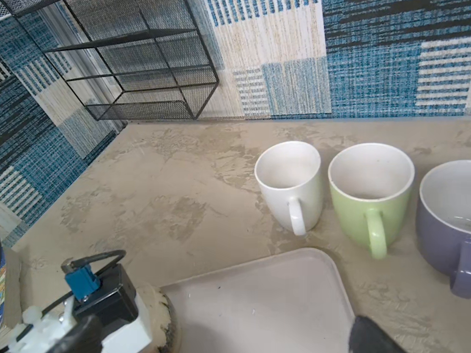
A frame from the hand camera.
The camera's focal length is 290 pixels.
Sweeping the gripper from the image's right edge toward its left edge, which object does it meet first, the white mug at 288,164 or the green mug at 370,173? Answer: the green mug
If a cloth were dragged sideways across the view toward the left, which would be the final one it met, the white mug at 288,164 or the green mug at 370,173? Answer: the white mug
